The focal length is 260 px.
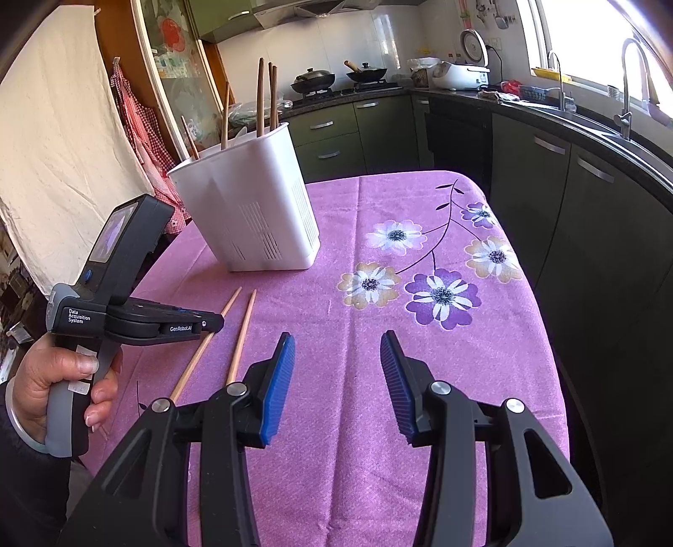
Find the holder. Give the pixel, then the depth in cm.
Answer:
(253, 211), 24.7 cm

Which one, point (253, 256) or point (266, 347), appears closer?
point (266, 347)

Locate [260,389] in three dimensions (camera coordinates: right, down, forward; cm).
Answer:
(-2.5, 3.9, 8.1)

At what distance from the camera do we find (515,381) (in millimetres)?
149

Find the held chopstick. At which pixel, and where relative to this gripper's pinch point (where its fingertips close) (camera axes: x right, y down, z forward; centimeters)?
[231, 301], offset (-12.1, -0.9, 15.7)

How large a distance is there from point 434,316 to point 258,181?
199 mm

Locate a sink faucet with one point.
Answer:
(627, 84)

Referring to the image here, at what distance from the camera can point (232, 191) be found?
23.3 centimetres

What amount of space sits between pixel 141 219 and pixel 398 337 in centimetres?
21.6

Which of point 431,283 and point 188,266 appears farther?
point 188,266

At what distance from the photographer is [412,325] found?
212 millimetres

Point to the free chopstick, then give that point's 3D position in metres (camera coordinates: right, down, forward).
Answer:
(244, 333), at (-0.090, 0.055, 0.246)

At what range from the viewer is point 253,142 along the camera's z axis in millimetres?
191

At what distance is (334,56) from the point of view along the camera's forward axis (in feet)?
4.992

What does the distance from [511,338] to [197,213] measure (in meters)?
0.342

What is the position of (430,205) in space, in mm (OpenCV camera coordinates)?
(136, -103, 342)

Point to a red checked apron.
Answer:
(135, 114)

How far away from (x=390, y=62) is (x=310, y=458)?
2437mm

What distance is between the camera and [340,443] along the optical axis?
0.153 meters

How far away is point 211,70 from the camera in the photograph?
4.287 feet

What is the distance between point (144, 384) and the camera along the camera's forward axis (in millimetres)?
221

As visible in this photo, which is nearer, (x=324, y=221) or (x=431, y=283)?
(x=431, y=283)
